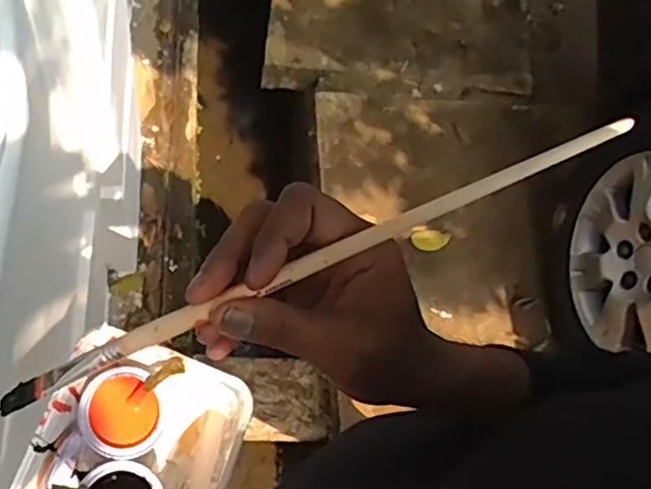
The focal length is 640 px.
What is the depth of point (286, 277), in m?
0.29
